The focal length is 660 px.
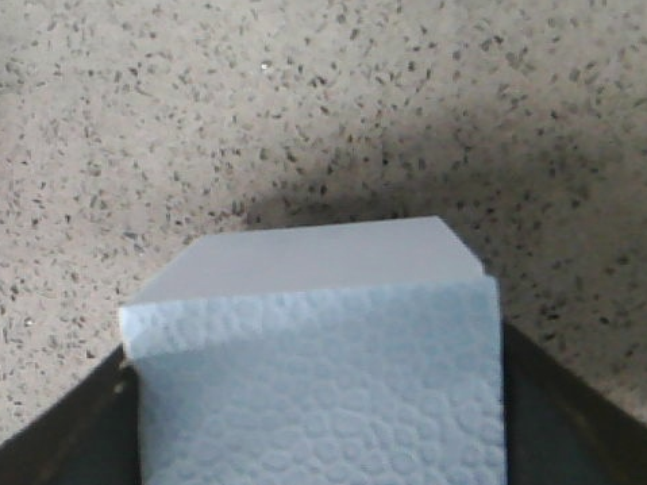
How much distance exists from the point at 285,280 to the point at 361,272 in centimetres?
1.3

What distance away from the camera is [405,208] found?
17.0 centimetres

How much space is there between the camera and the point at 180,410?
10.4 centimetres

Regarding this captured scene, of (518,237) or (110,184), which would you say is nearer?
(518,237)

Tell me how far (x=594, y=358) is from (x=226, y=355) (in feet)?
0.34

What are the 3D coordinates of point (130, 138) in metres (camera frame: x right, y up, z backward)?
(-0.054, 0.029, -0.183)

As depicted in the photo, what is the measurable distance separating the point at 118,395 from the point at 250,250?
4.9 cm

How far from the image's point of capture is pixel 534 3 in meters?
0.16

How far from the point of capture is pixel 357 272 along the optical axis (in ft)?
0.36

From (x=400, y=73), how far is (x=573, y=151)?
46 mm

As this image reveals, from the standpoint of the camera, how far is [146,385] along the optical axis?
104 millimetres

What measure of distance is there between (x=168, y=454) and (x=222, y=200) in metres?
0.09

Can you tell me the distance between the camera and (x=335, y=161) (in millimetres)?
172

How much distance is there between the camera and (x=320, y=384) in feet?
0.34

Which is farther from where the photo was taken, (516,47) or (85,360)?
(85,360)

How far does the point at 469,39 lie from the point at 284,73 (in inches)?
1.87

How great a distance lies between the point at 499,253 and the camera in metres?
0.17

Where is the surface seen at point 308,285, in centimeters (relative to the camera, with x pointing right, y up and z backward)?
(-0.2, -0.7, -10.6)

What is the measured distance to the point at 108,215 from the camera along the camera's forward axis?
0.613ft

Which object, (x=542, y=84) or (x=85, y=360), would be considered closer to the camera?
(x=542, y=84)

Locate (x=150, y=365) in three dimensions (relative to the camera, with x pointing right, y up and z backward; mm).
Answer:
(-27, -19, -104)
